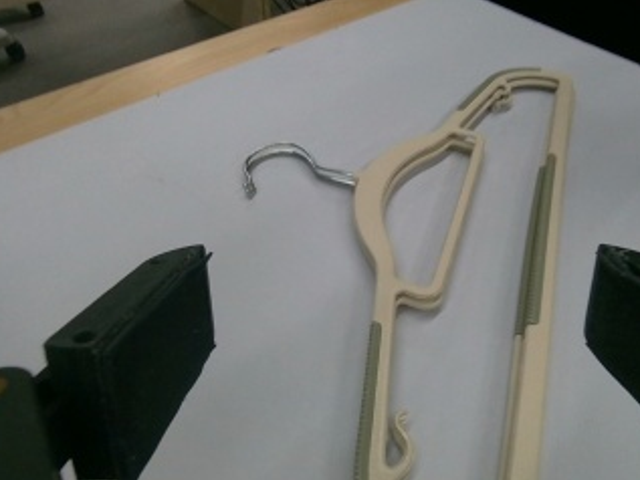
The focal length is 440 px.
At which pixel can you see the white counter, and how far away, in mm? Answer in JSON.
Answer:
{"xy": [128, 200], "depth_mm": 297}

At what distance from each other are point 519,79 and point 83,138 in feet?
1.202

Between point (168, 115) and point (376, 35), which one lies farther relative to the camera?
point (376, 35)

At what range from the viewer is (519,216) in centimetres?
28.4

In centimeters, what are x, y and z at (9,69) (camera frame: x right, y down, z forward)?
(-104.6, -57.7, 155.8)

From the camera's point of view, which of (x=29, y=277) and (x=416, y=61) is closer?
(x=29, y=277)

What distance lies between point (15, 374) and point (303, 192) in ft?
0.799

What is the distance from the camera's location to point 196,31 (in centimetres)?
175.1

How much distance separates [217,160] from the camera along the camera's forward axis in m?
0.323

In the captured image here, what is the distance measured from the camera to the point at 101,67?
1571 millimetres

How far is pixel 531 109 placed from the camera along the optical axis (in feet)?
1.193

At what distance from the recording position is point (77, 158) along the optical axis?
1.062 feet

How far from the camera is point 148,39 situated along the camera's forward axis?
5.580ft

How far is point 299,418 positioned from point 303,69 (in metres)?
0.312

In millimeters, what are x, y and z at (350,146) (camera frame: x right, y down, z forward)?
(24, -71, 333)

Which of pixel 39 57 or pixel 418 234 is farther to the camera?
pixel 39 57

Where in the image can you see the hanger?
(451, 249)

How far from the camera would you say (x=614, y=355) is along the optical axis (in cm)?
8.1

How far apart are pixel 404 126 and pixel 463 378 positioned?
0.210 metres
